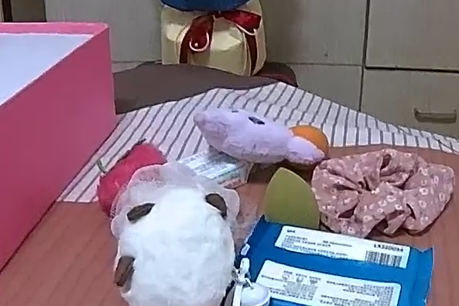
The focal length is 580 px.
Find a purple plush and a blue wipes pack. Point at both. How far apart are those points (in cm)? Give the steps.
Purple plush: pixel (242, 135), depth: about 46.8 cm
Blue wipes pack: pixel (350, 286), depth: about 36.5 cm
Offset in the image plane: about 12.9 cm
Depth offset = 46.8 - 36.5 = 10.3 cm
Straight-line distance = sqrt(offset in the image plane^2 + depth offset^2) = sqrt(12.9^2 + 10.3^2) = 16.5 cm
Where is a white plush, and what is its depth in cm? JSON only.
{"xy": [183, 251], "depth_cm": 32.5}
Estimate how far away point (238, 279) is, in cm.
34.7
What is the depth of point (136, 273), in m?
0.326
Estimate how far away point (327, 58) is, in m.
1.247
